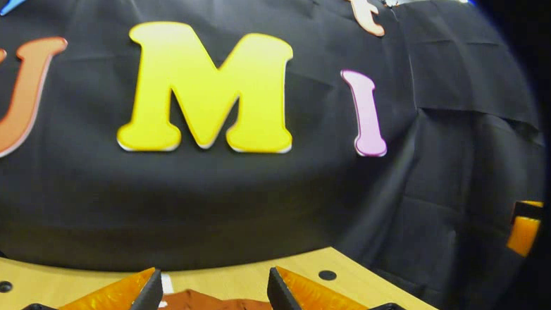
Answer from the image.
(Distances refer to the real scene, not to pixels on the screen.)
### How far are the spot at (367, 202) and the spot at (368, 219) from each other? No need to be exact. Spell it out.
Eighty-three millimetres

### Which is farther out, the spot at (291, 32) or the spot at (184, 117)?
The spot at (291, 32)

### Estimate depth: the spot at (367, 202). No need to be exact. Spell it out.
Seven hundred forty-six millimetres

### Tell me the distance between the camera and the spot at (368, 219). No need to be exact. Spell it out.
Seven hundred sixty-six millimetres

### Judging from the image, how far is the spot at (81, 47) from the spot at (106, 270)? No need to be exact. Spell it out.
Six hundred three millimetres

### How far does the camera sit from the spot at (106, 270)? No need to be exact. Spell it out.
Three hundred sixty-three millimetres

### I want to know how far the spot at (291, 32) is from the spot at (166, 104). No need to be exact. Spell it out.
Three hundred eighty-nine millimetres

